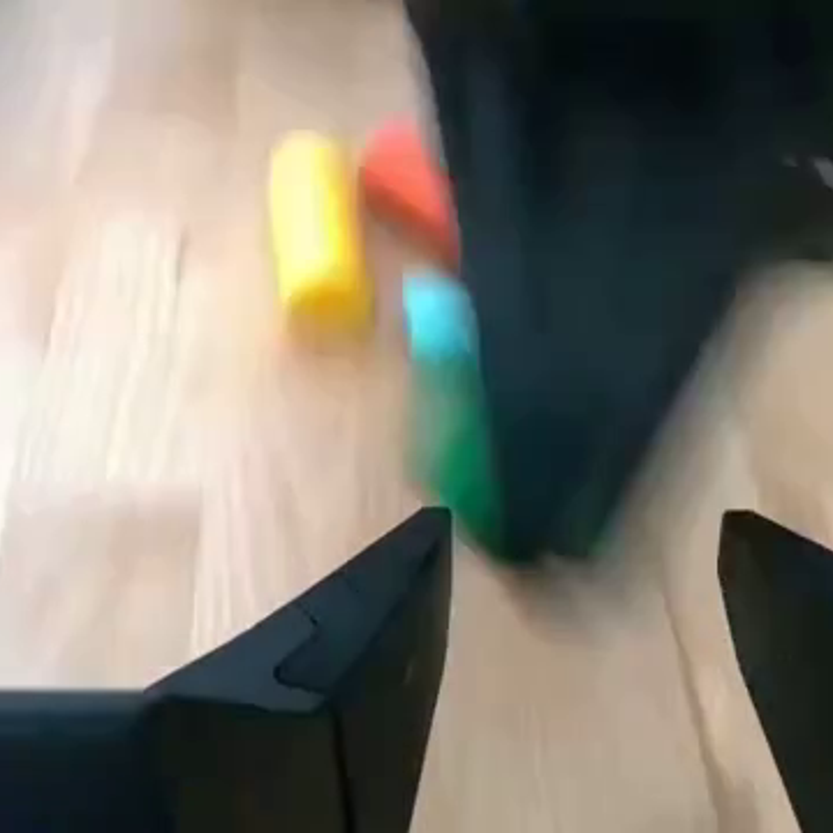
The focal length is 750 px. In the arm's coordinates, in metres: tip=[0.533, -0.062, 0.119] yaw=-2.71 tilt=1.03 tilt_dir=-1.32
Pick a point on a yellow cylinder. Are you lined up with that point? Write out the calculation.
Yellow cylinder: at (318, 220)
Where the gripper would land, going straight down: (589, 554)
Gap right in the image ≈ -0.058 m
Gap up in the image ≈ 0.151 m
Image right, in the arm's axes = (cos(yaw), sin(yaw)) = (cos(-2.71), sin(-2.71)) = (-0.908, -0.418)
Image up, in the arm's axes = (-sin(yaw), cos(yaw)) = (0.418, -0.908)
Move = gap right × image right + gap up × image up = -0.058 × (-0.908, -0.418) + 0.151 × (0.418, -0.908) = (0.116, -0.113) m
New position = tip + move = (0.533, -0.062) + (0.116, -0.113) = (0.649, -0.175) m
Length of the move = √(0.116² + (-0.113)²) = 0.162 m
Lined up (within 0.02 m)? 0.162 ≥ 0.02, so no
